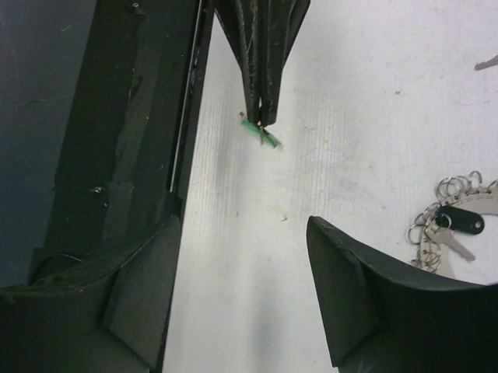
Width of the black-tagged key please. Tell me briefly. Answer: 2.1 cm wide.
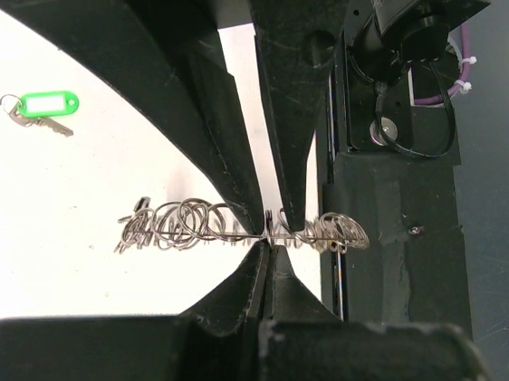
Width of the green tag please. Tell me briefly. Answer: 2.1 cm wide.
